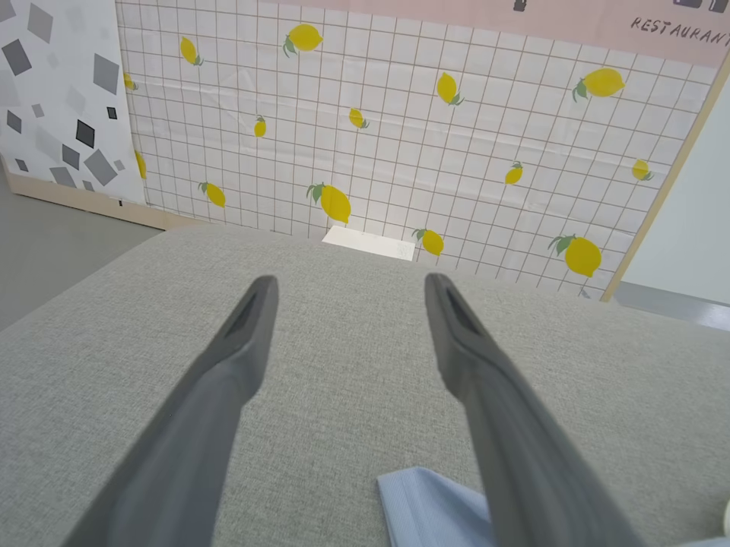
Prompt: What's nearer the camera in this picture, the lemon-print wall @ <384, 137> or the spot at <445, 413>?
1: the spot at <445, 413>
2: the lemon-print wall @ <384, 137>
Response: 1

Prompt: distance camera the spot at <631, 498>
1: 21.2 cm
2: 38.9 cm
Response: 1

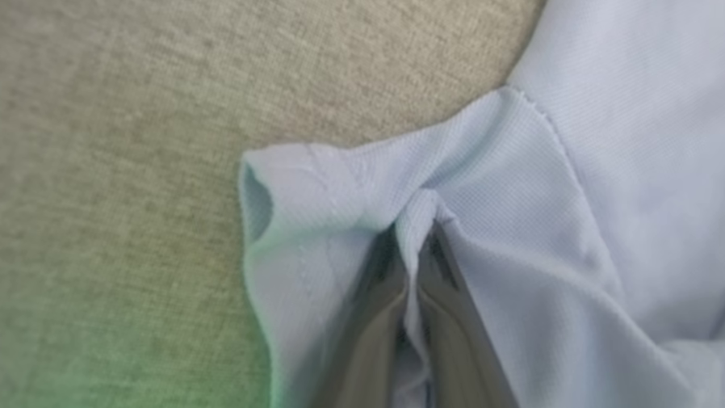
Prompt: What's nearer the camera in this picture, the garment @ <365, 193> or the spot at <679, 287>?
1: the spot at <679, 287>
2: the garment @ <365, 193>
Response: 2

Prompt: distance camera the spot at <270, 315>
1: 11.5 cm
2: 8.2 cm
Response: 2

